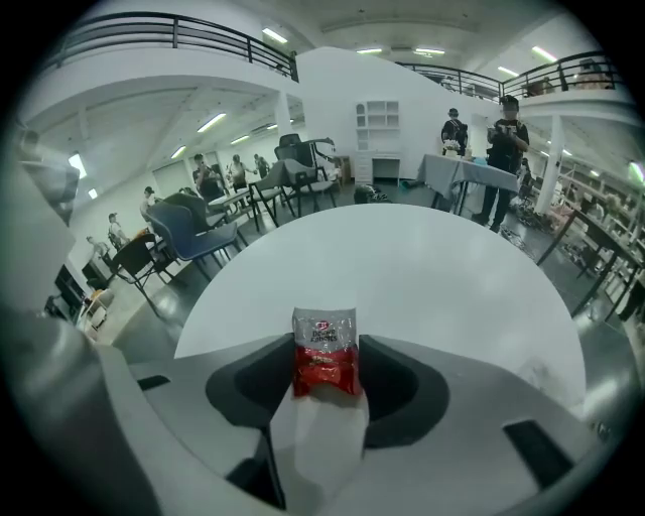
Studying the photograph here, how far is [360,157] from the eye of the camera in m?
3.005

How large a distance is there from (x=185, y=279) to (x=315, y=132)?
167.77 inches

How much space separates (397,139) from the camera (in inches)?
110.13

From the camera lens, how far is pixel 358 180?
3358 mm

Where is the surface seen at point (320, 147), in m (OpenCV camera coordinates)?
(-0.086, -2.205, 2.568)

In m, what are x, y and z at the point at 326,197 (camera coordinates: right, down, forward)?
(0.013, -1.241, 2.829)

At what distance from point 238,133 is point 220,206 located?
4.432 metres

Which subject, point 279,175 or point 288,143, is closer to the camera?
point 279,175

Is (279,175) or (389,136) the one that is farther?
(389,136)

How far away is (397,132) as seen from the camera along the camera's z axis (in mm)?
2694

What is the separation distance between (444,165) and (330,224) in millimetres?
1477

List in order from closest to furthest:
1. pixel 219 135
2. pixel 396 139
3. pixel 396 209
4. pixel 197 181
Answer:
pixel 396 209 → pixel 197 181 → pixel 396 139 → pixel 219 135

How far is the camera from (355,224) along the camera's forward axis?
0.283 meters

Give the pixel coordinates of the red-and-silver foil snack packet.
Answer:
[326, 353]

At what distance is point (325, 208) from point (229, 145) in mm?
5139

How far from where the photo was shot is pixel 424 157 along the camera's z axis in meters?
1.360

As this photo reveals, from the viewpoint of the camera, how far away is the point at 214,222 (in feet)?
4.283

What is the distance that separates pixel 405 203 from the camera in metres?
2.220
